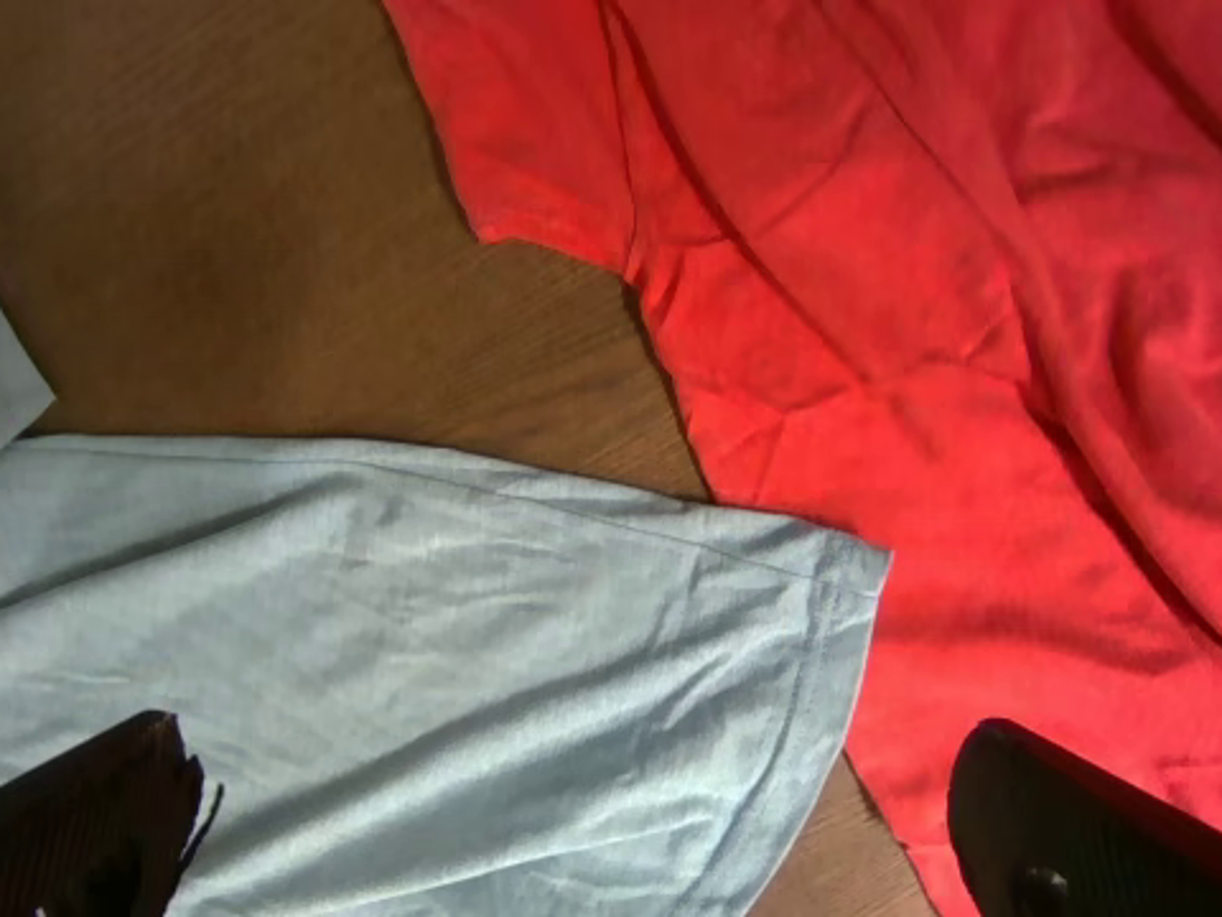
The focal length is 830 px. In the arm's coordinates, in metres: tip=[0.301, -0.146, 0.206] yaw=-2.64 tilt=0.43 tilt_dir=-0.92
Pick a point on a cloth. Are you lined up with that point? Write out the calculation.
Cloth: at (994, 227)
Going straight down, the gripper lands at: (611, 548)
Offset right in the picture ≈ 0.132 m
Offset up in the picture ≈ 0.114 m
Picture right, in the arm's axes = (cos(yaw), sin(yaw)) = (cos(-2.64), sin(-2.64)) = (-0.877, -0.481)
Picture up, in the arm's axes = (-sin(yaw), cos(yaw)) = (0.481, -0.877)
Move = offset right * picture right + offset up * picture up = 0.132 * (-0.877, -0.481) + 0.114 * (0.481, -0.877) = (-0.061, -0.163) m
New position = tip + move = (0.301, -0.146) + (-0.061, -0.163) = (0.240, -0.309) m
Length of the move = sqrt((-0.061)^2 + (-0.163)^2) = 0.174 m
Lined up (within 0.02 m)? 0.174 >= 0.02, so no
